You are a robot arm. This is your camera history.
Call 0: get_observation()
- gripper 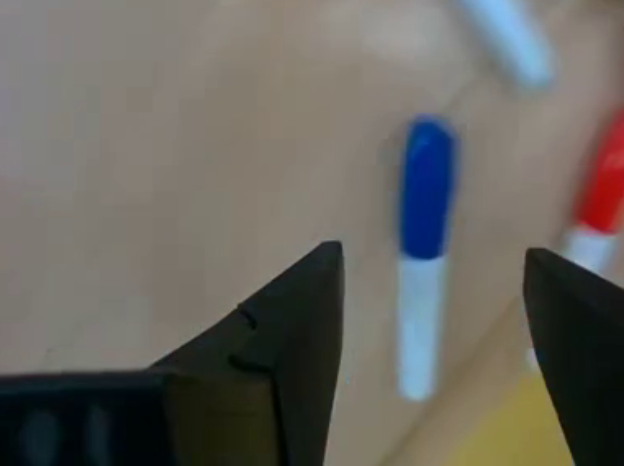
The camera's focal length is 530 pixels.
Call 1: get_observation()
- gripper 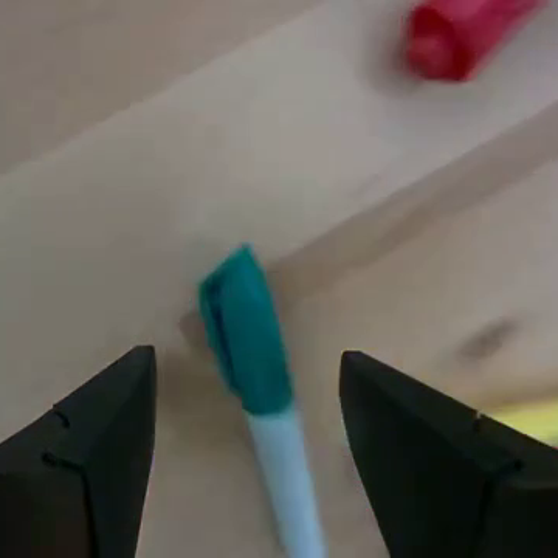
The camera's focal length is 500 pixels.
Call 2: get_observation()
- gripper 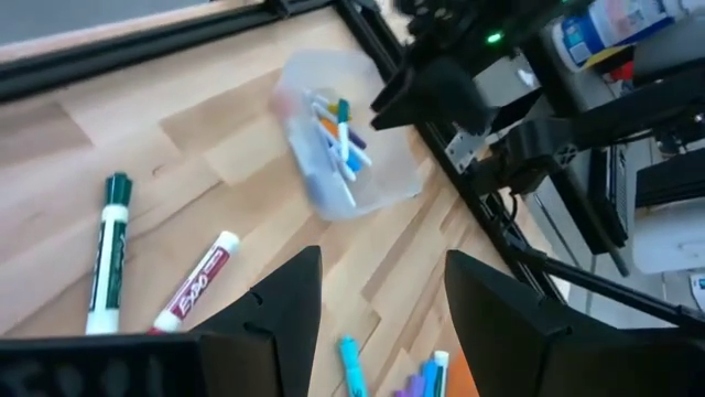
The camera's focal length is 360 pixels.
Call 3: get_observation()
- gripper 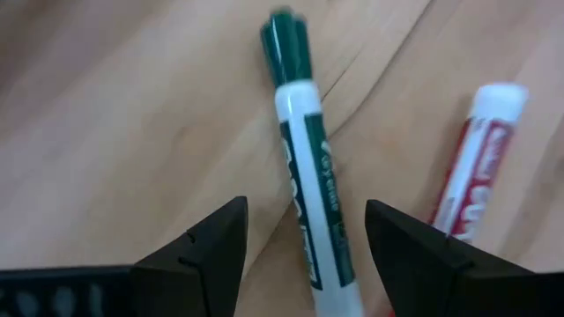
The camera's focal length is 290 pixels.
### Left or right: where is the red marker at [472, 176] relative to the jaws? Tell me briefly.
Right, no doubt.

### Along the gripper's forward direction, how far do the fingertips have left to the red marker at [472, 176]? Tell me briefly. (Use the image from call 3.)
0.9 centimeters forward.

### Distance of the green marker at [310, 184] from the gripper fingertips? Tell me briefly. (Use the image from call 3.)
1.3 centimeters from the fingertips.

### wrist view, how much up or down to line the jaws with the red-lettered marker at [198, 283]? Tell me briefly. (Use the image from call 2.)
Should be 10.4 centimeters down.

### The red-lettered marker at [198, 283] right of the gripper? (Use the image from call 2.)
Nope

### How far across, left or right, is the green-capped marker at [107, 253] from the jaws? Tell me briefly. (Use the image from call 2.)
Roughly 18.9 centimeters left for the green-capped marker at [107, 253].

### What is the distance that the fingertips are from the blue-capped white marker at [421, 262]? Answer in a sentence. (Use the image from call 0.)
The fingertips are 3.5 centimeters from the blue-capped white marker at [421, 262].

